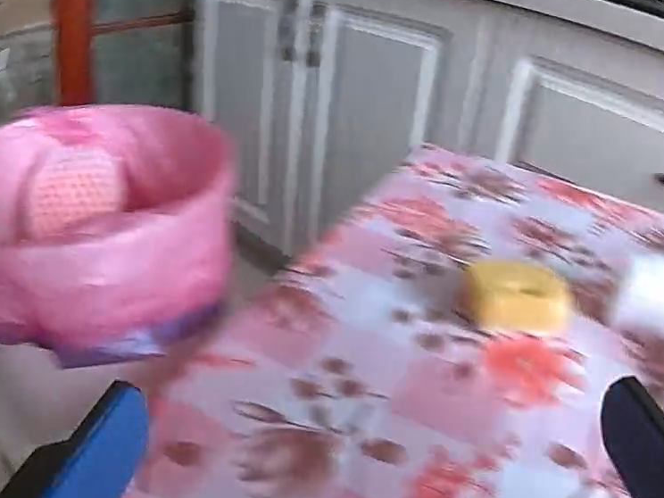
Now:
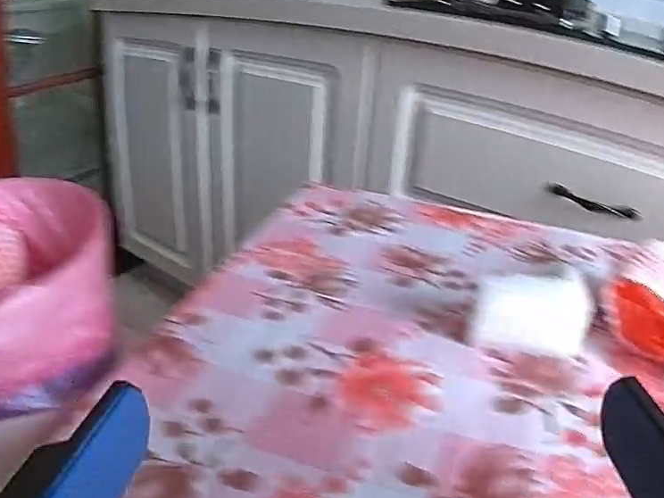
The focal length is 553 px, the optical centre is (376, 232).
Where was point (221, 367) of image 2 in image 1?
[354, 325]
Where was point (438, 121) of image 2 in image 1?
[551, 97]
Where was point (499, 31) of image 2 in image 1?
[619, 12]
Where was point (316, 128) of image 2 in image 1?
[422, 92]
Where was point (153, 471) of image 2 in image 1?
[282, 436]
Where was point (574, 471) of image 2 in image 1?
out of view
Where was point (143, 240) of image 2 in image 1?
hidden
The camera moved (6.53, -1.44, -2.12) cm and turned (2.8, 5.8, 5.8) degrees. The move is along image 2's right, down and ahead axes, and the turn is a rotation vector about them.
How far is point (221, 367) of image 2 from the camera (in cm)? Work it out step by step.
In image 1: (354, 325)
Lens distortion: too large to triangulate
Estimated depth ≈ 36.3 cm
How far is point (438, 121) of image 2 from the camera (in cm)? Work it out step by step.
In image 1: (551, 97)
Lens distortion: too large to triangulate
Estimated depth ≈ 79.7 cm
